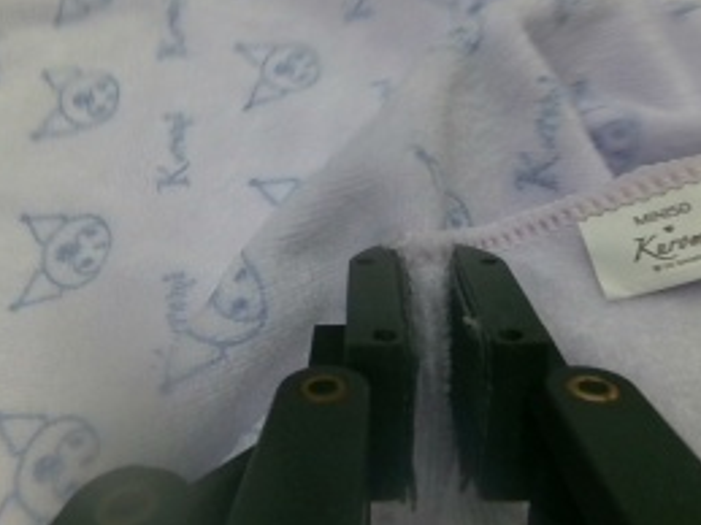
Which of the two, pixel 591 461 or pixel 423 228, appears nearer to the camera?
pixel 591 461

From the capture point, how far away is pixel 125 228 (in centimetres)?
16.6

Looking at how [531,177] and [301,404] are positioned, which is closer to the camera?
[301,404]

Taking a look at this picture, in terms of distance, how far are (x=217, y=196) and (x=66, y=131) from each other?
55 mm

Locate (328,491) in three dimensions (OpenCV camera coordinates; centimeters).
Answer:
(-0.2, 2.3, 5.9)

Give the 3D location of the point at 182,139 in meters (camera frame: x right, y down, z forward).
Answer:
(-0.050, -0.037, 0.178)

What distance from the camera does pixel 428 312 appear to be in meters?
0.12

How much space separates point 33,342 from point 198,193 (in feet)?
0.19

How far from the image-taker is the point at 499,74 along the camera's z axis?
169 millimetres

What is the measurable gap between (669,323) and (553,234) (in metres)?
0.03

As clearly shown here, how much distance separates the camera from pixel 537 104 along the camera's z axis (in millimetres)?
163

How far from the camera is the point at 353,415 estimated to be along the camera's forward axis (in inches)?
2.76

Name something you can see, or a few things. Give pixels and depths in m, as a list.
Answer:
- towel (69,207): 0.170 m
- white label (680,231): 0.131 m

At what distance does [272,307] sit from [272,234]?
0.02 meters

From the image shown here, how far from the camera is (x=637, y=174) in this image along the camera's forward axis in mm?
140

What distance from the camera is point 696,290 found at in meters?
0.13

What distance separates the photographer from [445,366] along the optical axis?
0.11 metres
